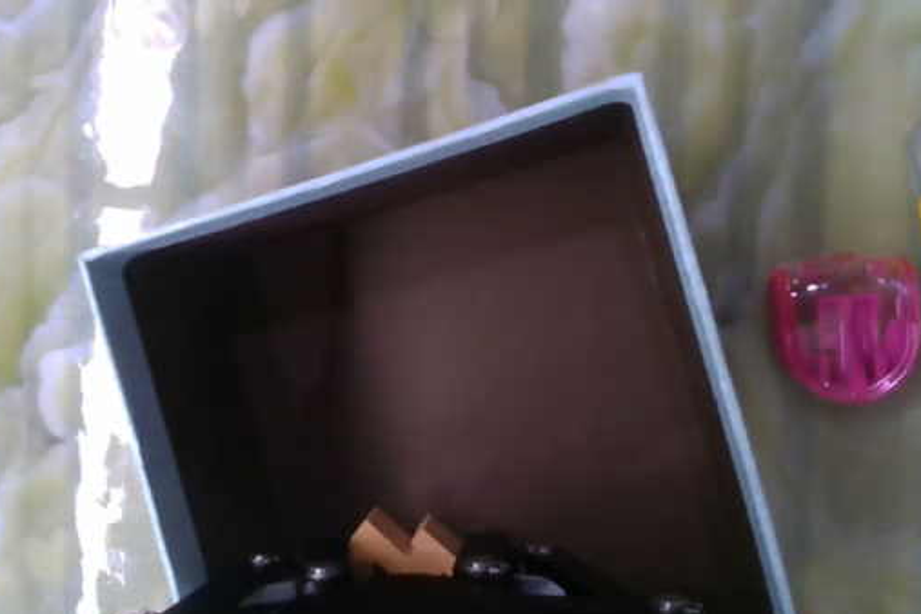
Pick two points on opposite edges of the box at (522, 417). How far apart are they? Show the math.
True size ≈ 14.5 cm
Endpoints: (156, 522), (722, 360)
Size in pixels = √((722 − 156)² + (522 − 360)²) = 589 px
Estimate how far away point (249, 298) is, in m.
0.28
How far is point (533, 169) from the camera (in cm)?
25.7
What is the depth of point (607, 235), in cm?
25.4
